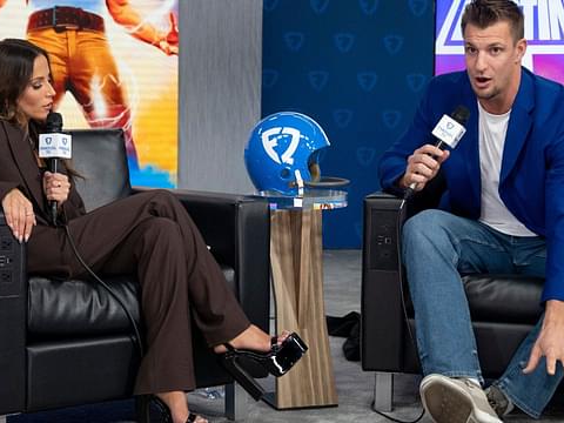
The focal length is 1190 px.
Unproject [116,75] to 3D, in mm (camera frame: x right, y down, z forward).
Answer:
(-769, -632, 5527)

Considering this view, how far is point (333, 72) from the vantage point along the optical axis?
20.4 feet

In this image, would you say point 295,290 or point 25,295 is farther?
point 295,290

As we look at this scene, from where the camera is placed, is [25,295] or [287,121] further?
[287,121]

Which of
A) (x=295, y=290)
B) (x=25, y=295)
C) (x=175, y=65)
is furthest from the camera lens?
(x=175, y=65)

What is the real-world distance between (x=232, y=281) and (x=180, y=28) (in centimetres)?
277

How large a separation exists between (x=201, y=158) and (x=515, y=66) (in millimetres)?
2827

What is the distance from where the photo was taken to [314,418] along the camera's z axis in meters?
3.10

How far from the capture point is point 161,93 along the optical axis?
18.4 feet

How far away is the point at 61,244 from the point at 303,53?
3496mm

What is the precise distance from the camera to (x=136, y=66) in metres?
5.54

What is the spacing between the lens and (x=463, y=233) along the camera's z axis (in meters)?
3.08

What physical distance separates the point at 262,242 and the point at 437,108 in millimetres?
602

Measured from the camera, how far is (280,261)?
3246 millimetres

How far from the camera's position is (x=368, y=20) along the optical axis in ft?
20.2

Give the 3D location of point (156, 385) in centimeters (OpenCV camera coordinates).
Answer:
(-29, 41, 278)

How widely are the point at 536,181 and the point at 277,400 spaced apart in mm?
902

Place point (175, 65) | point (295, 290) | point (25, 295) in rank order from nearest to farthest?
point (25, 295)
point (295, 290)
point (175, 65)

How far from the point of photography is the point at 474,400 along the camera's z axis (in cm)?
270

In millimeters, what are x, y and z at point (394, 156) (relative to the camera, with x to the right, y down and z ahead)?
(304, -148, 3213)

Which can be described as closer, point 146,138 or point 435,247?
point 435,247

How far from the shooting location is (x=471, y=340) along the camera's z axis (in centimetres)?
286

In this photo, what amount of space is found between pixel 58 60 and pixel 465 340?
309 centimetres
